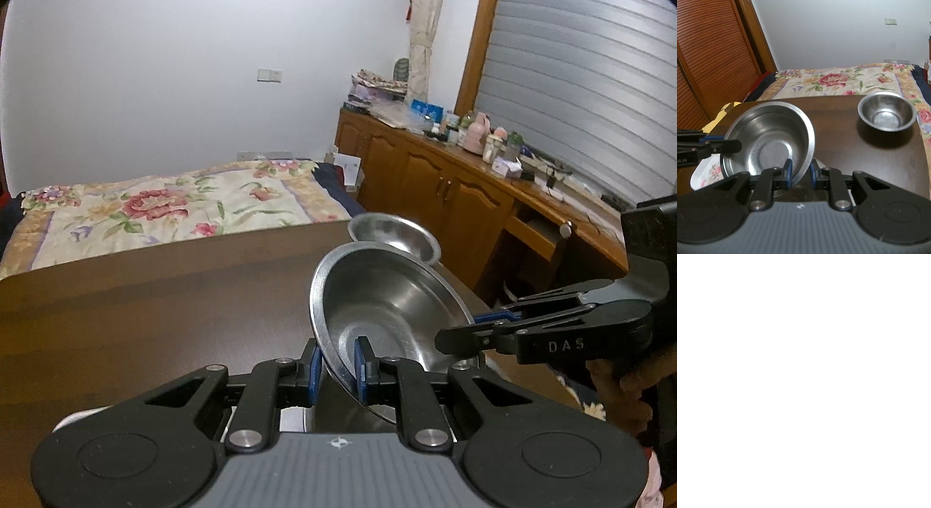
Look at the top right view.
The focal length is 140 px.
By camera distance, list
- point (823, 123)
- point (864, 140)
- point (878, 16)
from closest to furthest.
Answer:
point (864, 140), point (823, 123), point (878, 16)

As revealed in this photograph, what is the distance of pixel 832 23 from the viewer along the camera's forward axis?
5.186ft

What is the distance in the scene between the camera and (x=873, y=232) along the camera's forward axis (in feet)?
0.12

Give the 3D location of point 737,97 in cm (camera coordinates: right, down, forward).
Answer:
(-58.1, -25.6, 115.6)

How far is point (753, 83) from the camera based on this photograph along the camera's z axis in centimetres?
131.9

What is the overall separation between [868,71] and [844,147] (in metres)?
1.10

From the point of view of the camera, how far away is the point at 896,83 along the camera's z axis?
2.841 ft

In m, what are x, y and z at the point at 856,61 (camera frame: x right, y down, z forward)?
(0.755, -0.950, 1.850)

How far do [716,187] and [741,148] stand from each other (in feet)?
0.33

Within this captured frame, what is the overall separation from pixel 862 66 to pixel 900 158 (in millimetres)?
1235

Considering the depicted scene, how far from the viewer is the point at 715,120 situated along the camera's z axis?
26.93 inches

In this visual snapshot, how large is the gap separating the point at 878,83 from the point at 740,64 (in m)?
1.17

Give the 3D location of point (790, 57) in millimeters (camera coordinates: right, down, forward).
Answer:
(-222, -1148, 2173)

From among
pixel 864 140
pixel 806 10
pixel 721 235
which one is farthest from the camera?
pixel 806 10

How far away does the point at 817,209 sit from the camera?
0.187 ft

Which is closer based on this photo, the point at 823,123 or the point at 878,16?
the point at 823,123

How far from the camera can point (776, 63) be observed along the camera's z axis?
2.35 metres

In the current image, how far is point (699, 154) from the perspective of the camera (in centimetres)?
13.1

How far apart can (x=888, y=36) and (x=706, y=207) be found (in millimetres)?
2186

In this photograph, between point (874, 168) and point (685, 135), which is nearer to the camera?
point (685, 135)

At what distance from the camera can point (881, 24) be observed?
132.3cm

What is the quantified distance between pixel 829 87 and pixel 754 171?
0.98m

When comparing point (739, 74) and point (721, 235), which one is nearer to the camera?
point (721, 235)
